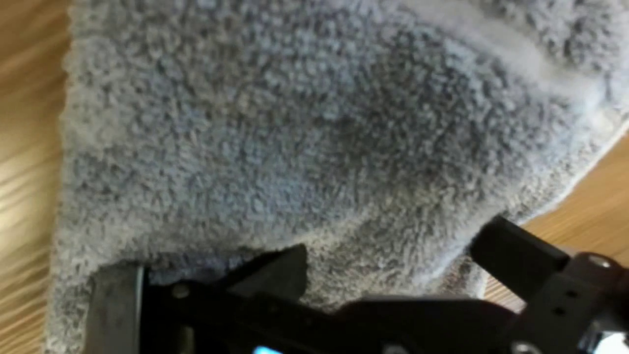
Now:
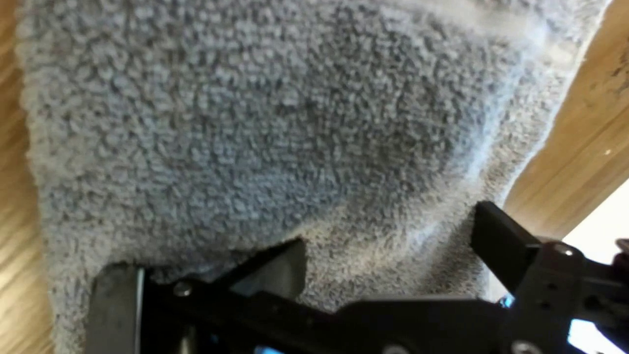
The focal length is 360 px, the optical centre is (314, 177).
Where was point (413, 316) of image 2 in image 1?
on the gripper
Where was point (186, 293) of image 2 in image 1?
on the gripper
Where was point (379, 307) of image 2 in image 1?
on the gripper
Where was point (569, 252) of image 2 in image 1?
on the gripper
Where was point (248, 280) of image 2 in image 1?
on the gripper
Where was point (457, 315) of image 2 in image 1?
on the gripper
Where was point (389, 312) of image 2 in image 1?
on the gripper
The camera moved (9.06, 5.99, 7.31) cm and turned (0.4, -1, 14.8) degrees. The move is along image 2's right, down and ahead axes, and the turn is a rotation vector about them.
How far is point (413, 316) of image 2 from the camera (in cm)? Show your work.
Same point in image 1: it moves with the camera, so can't triangulate
Depth ≈ 8.4 cm
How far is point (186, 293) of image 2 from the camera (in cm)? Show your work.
Same point in image 1: it moves with the camera, so can't triangulate
Depth ≈ 9.6 cm
